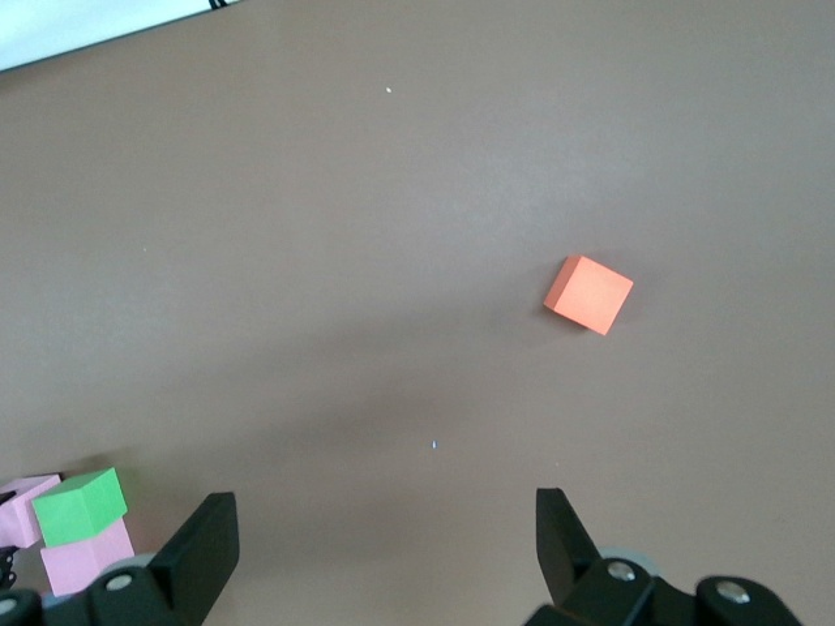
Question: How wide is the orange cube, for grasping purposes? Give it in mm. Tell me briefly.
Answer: To fit around the orange cube, the fingers should spread 70 mm.

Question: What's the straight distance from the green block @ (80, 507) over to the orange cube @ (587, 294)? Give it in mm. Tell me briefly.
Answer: The distance of the green block @ (80, 507) from the orange cube @ (587, 294) is about 608 mm.

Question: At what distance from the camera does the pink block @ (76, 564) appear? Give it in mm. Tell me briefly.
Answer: Relative to the camera, the pink block @ (76, 564) sits at a depth of 578 mm.

